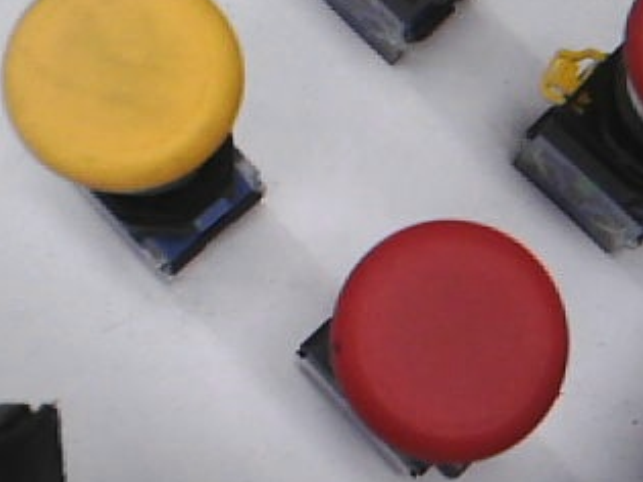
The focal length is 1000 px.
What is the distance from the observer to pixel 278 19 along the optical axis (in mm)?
244

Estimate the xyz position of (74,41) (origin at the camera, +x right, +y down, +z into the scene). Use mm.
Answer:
(-39, -32, 162)

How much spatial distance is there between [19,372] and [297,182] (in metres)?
0.074

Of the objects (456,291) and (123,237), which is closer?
(456,291)

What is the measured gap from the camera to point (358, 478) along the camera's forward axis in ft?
0.727

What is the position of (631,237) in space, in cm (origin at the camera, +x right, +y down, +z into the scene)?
(6.9, -0.1, 22.0)

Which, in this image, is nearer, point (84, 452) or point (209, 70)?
point (209, 70)

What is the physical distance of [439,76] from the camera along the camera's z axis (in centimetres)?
24.4

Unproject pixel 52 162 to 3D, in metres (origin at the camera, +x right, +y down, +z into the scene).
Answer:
(-0.042, -0.012, 0.161)

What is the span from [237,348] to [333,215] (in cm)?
3.8

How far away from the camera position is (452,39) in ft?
0.806

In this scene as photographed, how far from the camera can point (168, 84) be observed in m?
0.161

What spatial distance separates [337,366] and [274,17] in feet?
0.381

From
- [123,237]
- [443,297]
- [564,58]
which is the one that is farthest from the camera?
[123,237]

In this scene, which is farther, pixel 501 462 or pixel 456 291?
pixel 501 462

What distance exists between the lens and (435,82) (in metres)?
0.243

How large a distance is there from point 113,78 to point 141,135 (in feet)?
0.034

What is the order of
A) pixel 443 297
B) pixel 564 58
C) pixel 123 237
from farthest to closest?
1. pixel 123 237
2. pixel 564 58
3. pixel 443 297

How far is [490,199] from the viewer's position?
0.238 metres

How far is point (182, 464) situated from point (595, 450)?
0.092 m

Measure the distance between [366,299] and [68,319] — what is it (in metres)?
0.094

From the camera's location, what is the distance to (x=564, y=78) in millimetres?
207

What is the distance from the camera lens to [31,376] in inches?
8.78
